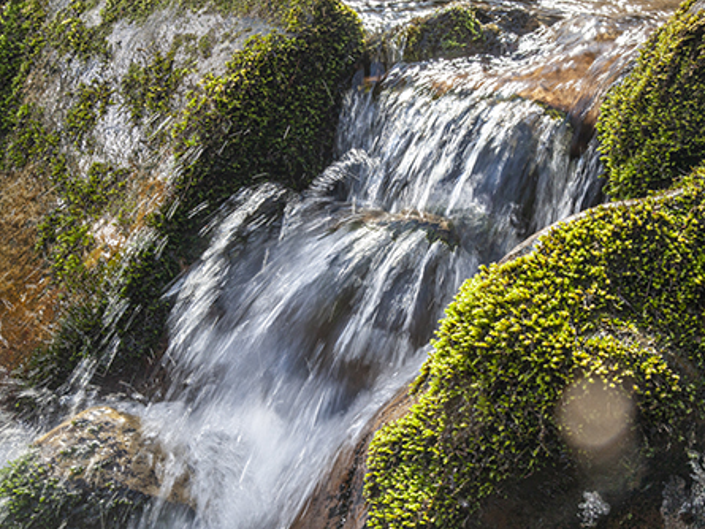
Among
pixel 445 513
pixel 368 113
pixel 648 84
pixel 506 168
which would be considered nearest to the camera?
pixel 445 513

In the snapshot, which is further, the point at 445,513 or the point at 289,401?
the point at 289,401

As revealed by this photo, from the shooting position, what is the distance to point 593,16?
6498 millimetres

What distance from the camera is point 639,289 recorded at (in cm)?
306

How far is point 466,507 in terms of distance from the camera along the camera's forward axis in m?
2.86

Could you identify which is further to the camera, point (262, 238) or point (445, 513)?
point (262, 238)

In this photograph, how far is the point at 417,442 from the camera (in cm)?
307

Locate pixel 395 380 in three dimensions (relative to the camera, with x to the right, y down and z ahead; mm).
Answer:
(313, 845, 4267)

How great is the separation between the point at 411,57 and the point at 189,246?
9.99ft

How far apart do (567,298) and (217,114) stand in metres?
3.73

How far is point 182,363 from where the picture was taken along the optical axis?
497 cm

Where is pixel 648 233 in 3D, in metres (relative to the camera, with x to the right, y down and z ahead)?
(1.64, -0.17, 3.17)

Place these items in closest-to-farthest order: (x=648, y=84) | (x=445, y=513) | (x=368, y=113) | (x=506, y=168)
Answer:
(x=445, y=513) → (x=648, y=84) → (x=506, y=168) → (x=368, y=113)

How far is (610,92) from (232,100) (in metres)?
3.26

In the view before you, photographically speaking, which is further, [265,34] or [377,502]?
[265,34]

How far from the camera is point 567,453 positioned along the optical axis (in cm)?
274

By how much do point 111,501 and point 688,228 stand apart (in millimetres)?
4084

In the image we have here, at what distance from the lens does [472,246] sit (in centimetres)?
490

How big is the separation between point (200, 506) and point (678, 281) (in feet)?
11.2

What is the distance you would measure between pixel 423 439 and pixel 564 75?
3.77 metres

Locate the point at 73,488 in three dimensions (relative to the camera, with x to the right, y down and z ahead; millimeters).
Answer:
(-1900, 1532, 4134)

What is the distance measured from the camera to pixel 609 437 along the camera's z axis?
2.69 metres

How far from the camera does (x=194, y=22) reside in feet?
19.9
